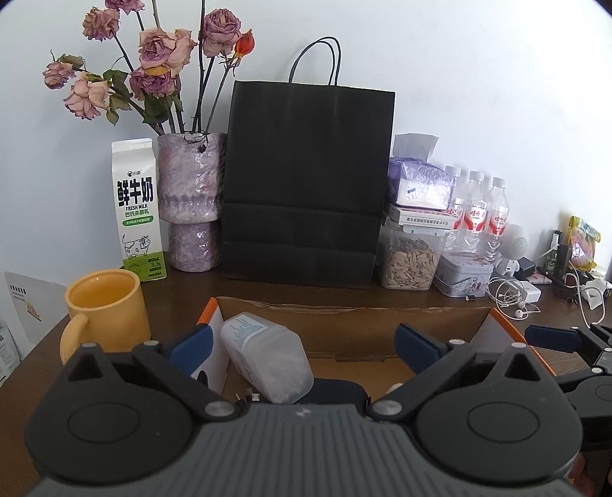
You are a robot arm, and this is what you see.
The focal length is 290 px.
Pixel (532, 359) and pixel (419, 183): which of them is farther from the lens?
pixel (419, 183)
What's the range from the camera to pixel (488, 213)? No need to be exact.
approximately 0.50 m
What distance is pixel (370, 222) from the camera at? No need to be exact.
approximately 0.43 m
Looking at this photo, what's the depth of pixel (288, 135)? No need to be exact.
approximately 0.40 m
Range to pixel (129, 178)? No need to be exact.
approximately 0.36 m
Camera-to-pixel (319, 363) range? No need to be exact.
approximately 0.30 m
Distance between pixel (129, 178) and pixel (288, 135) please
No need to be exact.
approximately 0.25 m
